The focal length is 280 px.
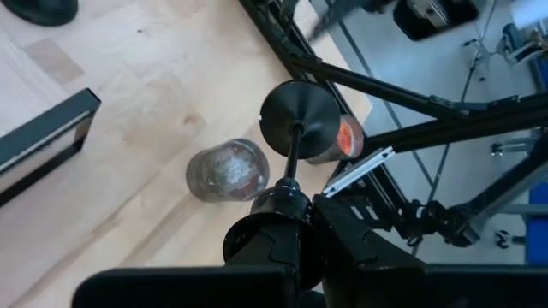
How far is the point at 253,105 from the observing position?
471mm

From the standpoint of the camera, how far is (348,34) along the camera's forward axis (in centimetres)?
239.4

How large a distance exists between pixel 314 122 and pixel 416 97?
0.366 meters

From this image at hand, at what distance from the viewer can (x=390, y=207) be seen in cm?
65.5

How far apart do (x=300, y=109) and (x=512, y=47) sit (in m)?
6.117

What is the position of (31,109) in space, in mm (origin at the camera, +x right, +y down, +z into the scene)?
(-155, -30, 174)

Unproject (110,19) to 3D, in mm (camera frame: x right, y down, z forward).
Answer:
(-212, -176, 350)

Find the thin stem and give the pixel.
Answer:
[288,171]

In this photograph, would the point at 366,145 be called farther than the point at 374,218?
No

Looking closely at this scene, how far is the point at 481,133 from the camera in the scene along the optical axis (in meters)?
0.422

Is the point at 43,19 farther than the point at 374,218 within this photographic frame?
No

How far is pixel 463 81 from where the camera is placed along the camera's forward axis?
4096 mm

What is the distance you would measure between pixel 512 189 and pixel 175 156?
66.1cm

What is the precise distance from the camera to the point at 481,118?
41.2 centimetres

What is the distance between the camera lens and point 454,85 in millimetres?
3806

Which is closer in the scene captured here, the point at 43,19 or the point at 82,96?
the point at 82,96

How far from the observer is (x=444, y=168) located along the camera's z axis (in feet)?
10.550

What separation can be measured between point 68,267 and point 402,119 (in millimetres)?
2702
